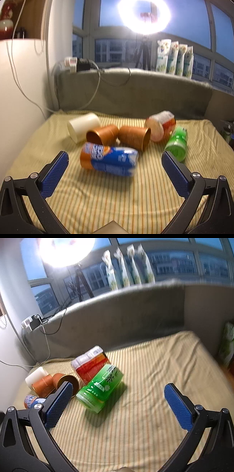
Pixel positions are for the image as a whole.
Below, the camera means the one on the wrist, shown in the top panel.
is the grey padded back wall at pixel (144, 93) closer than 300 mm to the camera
no
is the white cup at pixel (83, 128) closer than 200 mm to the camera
no
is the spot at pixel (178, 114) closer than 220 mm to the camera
no
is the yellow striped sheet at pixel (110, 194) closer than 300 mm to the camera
yes
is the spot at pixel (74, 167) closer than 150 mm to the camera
no
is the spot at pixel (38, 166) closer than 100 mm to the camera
no
